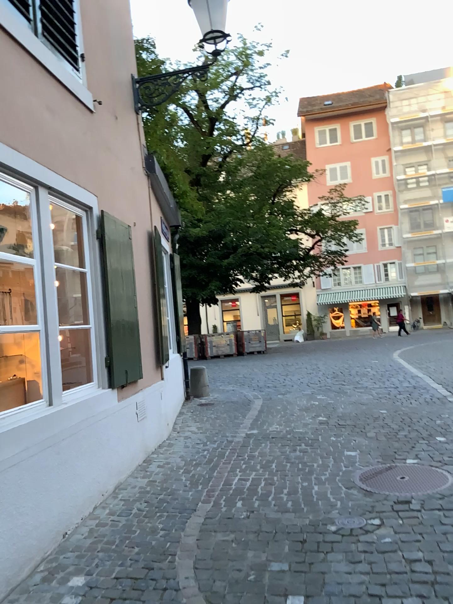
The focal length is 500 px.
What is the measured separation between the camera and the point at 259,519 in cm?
325

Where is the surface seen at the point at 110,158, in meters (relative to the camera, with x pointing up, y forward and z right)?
(1.29, 4.72, -1.08)

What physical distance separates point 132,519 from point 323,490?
136 centimetres

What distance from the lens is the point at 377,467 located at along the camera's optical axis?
3.97m

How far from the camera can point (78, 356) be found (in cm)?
374

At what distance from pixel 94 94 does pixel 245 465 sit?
348 cm

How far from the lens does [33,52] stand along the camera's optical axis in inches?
129

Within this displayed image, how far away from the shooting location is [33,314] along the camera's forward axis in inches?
132

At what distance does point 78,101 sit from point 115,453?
2.85 metres

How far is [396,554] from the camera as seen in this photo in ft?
8.73

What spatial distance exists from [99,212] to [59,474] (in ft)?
6.98

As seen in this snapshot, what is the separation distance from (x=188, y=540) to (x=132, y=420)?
1.66m

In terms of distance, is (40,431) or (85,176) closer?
(40,431)

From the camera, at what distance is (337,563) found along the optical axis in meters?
2.62

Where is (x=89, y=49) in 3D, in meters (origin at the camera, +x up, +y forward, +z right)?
(2.16, 4.40, -1.19)

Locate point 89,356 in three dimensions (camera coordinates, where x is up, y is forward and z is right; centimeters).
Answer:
(-48, 392, -106)

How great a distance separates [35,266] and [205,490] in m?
2.07

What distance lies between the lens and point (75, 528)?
3.22 meters

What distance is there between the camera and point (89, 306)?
4.00 meters
